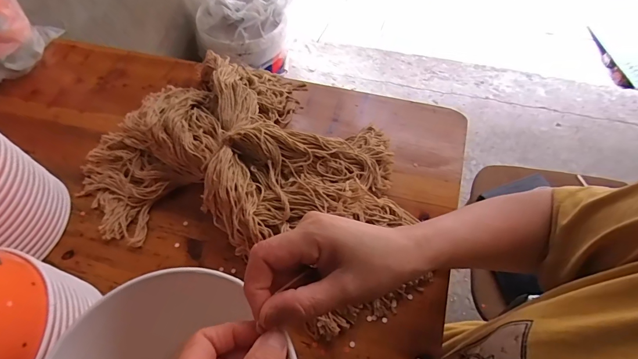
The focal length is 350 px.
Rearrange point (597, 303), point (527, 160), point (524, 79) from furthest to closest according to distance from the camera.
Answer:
point (524, 79)
point (527, 160)
point (597, 303)

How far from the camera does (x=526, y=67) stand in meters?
2.331

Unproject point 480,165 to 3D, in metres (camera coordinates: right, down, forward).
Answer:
(0.585, -0.052, 1.269)

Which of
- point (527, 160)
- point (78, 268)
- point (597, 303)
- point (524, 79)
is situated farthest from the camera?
point (524, 79)

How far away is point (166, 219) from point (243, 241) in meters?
0.125

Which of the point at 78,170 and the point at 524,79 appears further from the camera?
the point at 524,79

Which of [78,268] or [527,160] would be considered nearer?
[78,268]

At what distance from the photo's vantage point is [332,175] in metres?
0.404

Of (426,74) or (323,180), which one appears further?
(426,74)

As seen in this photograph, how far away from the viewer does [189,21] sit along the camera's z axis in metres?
1.236

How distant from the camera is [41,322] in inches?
10.82

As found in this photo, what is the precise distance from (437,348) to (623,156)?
1.375m

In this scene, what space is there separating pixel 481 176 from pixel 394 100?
0.379 m

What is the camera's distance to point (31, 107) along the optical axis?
1.754 ft

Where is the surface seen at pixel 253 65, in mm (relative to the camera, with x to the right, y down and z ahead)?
(-225, -387, 1193)

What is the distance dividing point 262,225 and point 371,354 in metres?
0.164

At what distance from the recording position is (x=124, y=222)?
415mm

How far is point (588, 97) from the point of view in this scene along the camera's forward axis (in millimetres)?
1423

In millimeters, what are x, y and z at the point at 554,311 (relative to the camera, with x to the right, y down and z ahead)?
(157, 88, 234)

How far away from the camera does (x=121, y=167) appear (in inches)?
17.72

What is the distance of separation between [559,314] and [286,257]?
18.3 centimetres

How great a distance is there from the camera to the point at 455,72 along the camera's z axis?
1.526 metres

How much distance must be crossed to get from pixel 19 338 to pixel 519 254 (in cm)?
41.2
